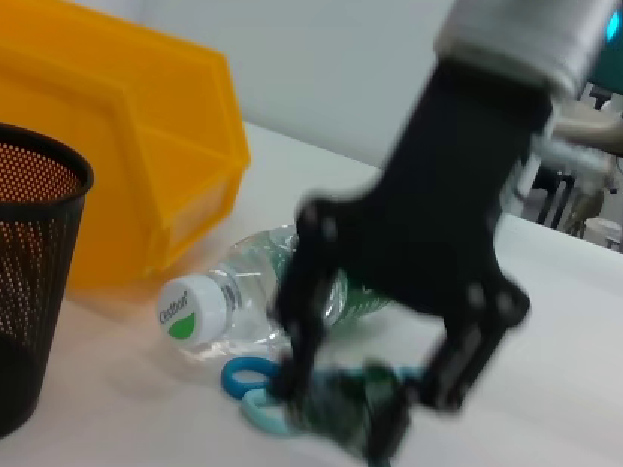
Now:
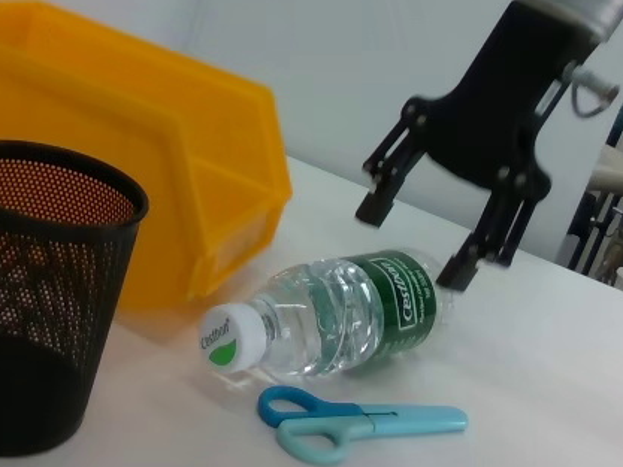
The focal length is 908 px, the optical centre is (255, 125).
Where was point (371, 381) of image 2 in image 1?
[337, 345]
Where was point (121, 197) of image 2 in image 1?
[66, 171]
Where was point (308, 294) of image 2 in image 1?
[269, 262]
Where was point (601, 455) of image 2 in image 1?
[570, 407]
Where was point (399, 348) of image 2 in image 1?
[365, 311]
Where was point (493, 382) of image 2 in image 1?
hidden
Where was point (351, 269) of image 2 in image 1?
hidden
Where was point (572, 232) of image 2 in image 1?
[539, 186]
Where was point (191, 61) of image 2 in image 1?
[141, 29]
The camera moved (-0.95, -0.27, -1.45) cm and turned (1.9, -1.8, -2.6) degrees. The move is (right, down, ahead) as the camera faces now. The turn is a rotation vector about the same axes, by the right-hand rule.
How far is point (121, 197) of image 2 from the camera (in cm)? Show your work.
Match in image 1: (66, 171)
Lens distortion: small
Corrected for the turn = (66, 171) rotated by (-1.9, 1.8, 2.6) degrees = (93, 193)
Shift in x = 93 − 121 = -28 px
Pixels from centre = 93 − 255 = -162 px
Depth = (focal length × move right − pixels from centre × move ahead) ÷ shift = (908 × (-0.95) − (-162) × (-1.45)) ÷ (-28) = (-862.6 − 234.9) ÷ (-28) = -1097.5 ÷ (-28) = 39.2 cm
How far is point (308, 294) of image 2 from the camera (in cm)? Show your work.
Match in image 1: (269, 262)
Lens distortion: small
Corrected for the turn = (269, 262) rotated by (-1.9, 1.8, 2.6) degrees = (291, 294)
Shift in x = 291 − 308 = -17 px
Pixels from centre = 291 − 255 = 36 px
Depth = (focal length × move right − pixels from centre × move ahead) ÷ shift = (908 × (-0.95) − 36 × (-1.45)) ÷ (-17) = (-862.6 − (-52.2)) ÷ (-17) = -810.4 ÷ (-17) = 47.7 cm
